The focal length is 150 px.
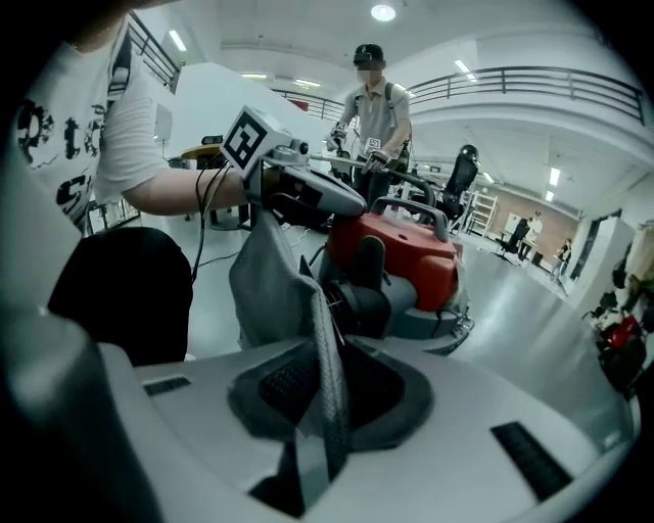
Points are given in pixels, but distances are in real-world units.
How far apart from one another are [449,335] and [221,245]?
136.9cm

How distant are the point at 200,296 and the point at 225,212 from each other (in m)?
1.840

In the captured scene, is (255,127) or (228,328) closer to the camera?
(255,127)

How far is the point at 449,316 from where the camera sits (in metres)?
0.167

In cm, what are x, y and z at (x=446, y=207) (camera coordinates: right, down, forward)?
(126.8, -58.2, 145.0)

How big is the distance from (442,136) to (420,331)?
522.0 centimetres

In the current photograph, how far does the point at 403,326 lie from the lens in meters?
0.169

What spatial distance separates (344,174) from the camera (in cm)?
263.3

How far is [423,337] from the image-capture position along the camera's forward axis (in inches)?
6.72

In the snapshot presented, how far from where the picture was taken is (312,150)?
3773mm

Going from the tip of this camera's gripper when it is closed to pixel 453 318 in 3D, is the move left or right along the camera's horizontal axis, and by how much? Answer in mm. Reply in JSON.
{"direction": "right", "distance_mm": 166}

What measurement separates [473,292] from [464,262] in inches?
26.97

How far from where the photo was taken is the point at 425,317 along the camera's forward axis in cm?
16.4

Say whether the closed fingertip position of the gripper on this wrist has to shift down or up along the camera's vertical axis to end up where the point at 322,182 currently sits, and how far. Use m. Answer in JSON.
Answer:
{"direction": "up", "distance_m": 0.150}

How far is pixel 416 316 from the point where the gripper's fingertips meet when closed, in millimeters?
122

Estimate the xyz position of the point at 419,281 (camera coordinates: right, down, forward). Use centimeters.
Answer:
(10.3, 2.6, 16.8)

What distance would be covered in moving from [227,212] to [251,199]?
2.329 meters

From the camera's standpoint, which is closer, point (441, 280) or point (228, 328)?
point (441, 280)

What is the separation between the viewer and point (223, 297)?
0.619 meters

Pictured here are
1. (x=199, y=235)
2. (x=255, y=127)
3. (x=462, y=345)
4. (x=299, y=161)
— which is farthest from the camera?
(x=199, y=235)

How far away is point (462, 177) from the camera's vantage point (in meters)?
1.255

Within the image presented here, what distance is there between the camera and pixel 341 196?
0.611 ft

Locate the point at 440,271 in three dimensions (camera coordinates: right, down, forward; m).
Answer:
(0.127, 0.014, 0.160)

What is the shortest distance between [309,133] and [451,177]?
3.888m

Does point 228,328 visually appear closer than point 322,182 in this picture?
No

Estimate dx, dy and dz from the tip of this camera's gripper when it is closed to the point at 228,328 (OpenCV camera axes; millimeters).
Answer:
(-395, 212, 391)

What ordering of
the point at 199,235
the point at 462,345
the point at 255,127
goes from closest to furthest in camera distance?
1. the point at 255,127
2. the point at 462,345
3. the point at 199,235
